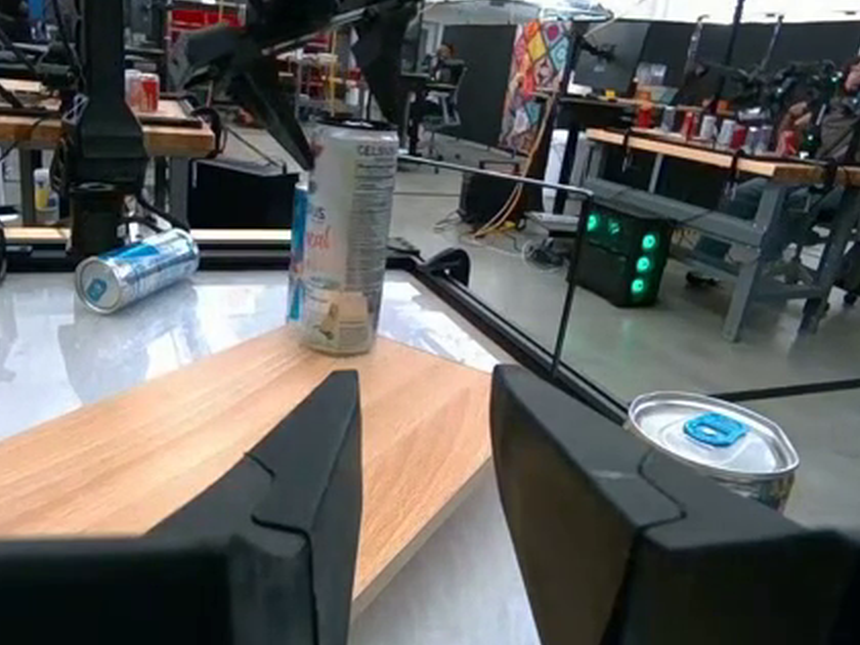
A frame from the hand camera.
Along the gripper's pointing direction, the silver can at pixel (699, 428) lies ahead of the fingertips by 10.0 cm.
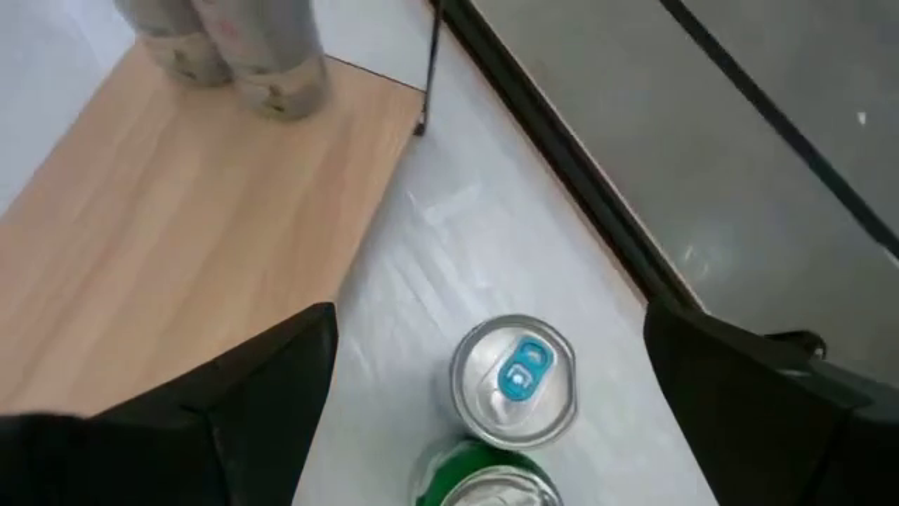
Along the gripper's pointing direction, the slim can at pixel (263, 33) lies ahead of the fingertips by 14.9 cm.
